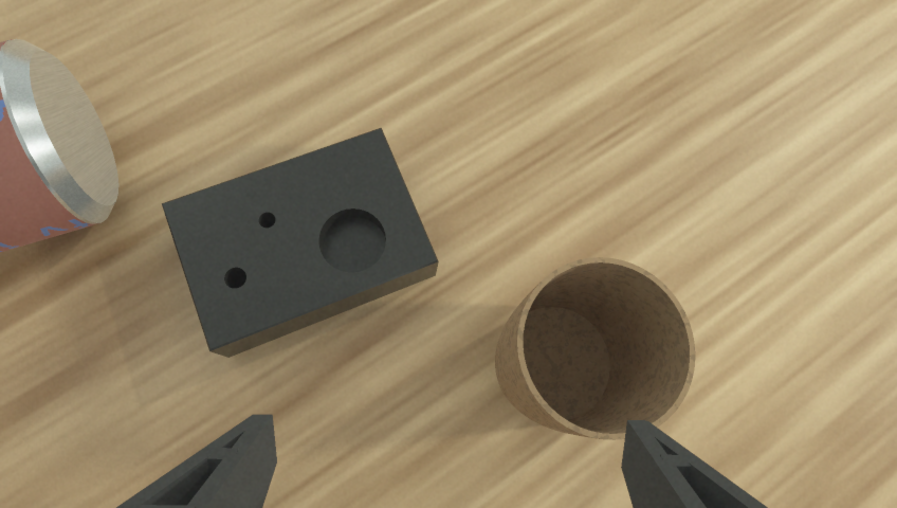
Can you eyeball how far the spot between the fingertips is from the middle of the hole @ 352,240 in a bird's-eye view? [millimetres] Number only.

60

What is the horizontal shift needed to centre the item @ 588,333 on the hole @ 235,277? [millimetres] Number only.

98

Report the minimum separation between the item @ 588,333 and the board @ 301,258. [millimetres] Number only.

26

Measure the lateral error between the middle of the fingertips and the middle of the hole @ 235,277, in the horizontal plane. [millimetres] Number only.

71

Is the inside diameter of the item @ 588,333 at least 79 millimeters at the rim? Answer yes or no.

No

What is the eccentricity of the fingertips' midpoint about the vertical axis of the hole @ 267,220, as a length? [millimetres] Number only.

78

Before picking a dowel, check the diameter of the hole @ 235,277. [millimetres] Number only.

6

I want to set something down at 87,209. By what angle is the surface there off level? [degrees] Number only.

89

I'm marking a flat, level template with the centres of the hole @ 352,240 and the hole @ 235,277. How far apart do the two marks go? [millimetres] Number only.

35

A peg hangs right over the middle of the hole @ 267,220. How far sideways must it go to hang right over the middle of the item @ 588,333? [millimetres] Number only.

96

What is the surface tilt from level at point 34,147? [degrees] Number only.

54

